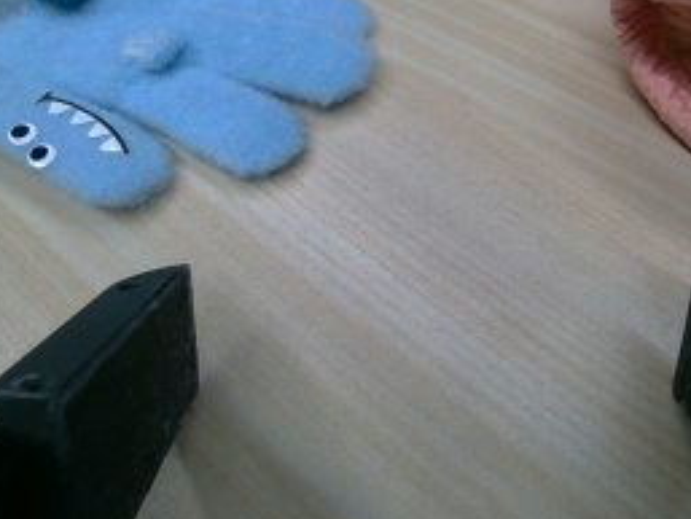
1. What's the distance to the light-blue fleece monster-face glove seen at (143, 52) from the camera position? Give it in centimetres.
I'd estimate 12.9 centimetres.
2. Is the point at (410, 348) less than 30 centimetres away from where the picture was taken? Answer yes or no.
yes
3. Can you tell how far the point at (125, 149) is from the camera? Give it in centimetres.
Estimated at 12.0 centimetres.
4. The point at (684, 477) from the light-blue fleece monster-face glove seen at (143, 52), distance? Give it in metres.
They're about 0.133 metres apart.
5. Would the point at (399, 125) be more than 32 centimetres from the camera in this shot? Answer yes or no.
no
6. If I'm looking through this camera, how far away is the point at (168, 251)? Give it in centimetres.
Approximately 11.7 centimetres.
